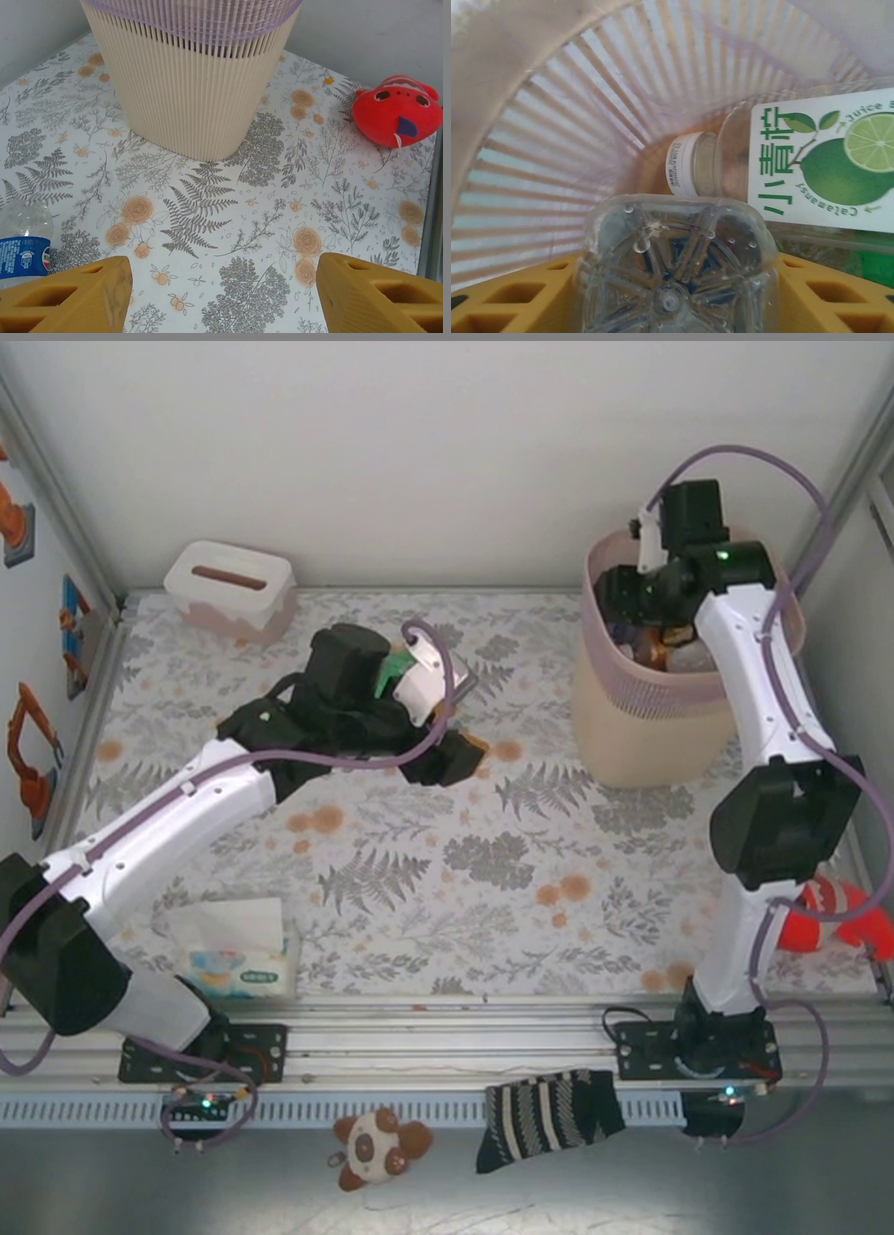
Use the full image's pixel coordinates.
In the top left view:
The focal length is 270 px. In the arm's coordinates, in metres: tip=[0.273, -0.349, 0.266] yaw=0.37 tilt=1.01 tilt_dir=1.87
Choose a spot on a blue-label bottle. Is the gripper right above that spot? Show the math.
Blue-label bottle: pixel (24, 242)
Where the gripper would land: (202, 317)
Offset right in the image: about -0.191 m
Offset up in the image: about 0.066 m
Image right, in the arm's axes = (cos(yaw), sin(yaw)) = (cos(0.37), sin(0.37)) = (0.932, 0.362)
Image up, in the arm's axes = (-sin(yaw), cos(yaw)) = (-0.362, 0.932)
Move = offset right * image right + offset up * image up = -0.191 * (0.932, 0.362) + 0.066 * (-0.362, 0.932) = (-0.202, -0.008) m
New position = tip + move = (0.273, -0.349) + (-0.202, -0.008) = (0.071, -0.357) m
Distance to move = sqrt((-0.202)^2 + (-0.008)^2) = 0.202 m
Lined up (within 0.02 m)? 0.202 >= 0.02, so no
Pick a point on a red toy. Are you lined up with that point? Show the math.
Red toy: pixel (396, 111)
Where the gripper would land: (202, 317)
Offset right in the image: about 0.287 m
Offset up in the image: about 0.269 m
Image right, in the arm's axes = (cos(yaw), sin(yaw)) = (cos(0.37), sin(0.37)) = (0.932, 0.362)
Image up, in the arm's axes = (-sin(yaw), cos(yaw)) = (-0.362, 0.932)
Move = offset right * image right + offset up * image up = 0.287 * (0.932, 0.362) + 0.269 * (-0.362, 0.932) = (0.170, 0.355) m
New position = tip + move = (0.273, -0.349) + (0.170, 0.355) = (0.443, 0.006) m
Distance to move = sqrt(0.170^2 + 0.355^2) = 0.394 m
Lined up (within 0.02 m)? 0.394 >= 0.02, so no
